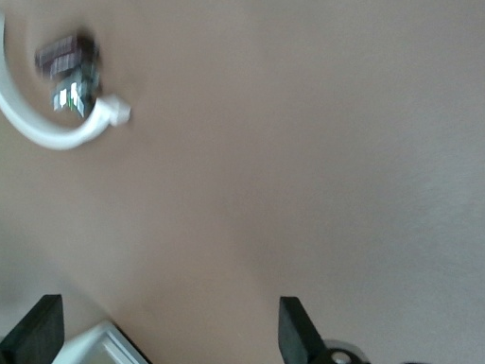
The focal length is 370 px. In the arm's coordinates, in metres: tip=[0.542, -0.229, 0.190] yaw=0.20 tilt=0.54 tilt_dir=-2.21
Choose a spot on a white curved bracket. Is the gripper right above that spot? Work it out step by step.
White curved bracket: pixel (110, 110)
Where the gripper would land: (271, 160)
Error right in the picture ≈ -0.155 m
Error up in the picture ≈ 0.036 m
Picture right, in the arm's axes = (cos(yaw), sin(yaw)) = (cos(0.20), sin(0.20)) = (0.980, 0.199)
Picture up, in the arm's axes = (-sin(yaw), cos(yaw)) = (-0.199, 0.980)
Move = error right × picture right + error up × picture up = -0.155 × (0.980, 0.199) + 0.036 × (-0.199, 0.980) = (-0.159, 0.004) m
Target = tip + move = (0.542, -0.229) + (-0.159, 0.004) = (0.383, -0.225) m
Distance to move = √((-0.159)² + 0.004²) = 0.159 m
Lined up (within 0.02 m)? 0.159 ≥ 0.02, so no
